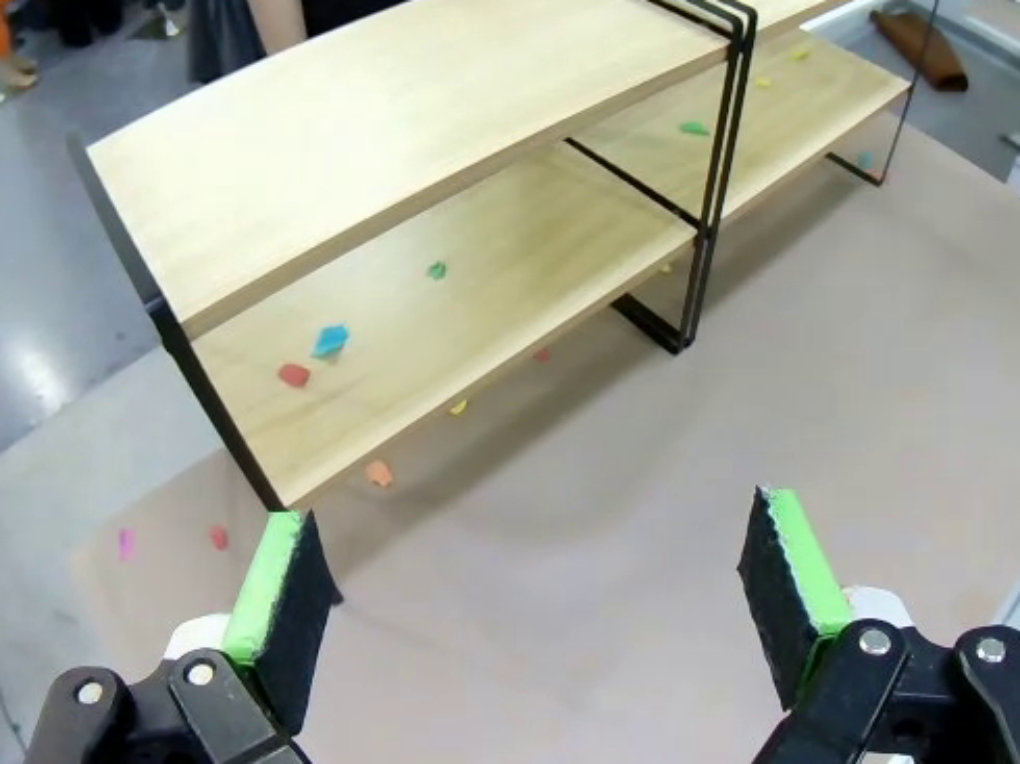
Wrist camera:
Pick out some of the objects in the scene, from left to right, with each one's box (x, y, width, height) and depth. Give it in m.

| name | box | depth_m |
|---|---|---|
| wooden shelf | [196, 33, 710, 473] | 0.535 |
| blue paper scrap | [312, 325, 38, 33] | 0.547 |

